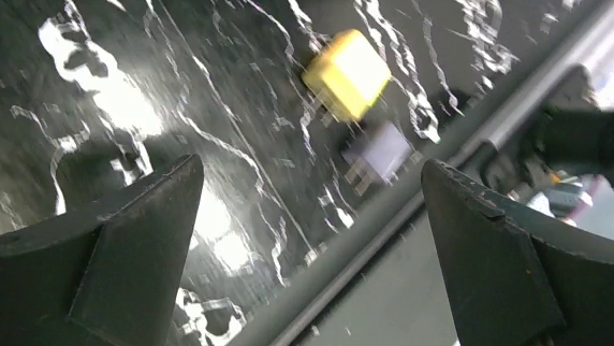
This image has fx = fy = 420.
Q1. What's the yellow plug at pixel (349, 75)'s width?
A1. approximately 4.9 centimetres

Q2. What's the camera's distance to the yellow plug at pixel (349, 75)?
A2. approximately 26.6 centimetres

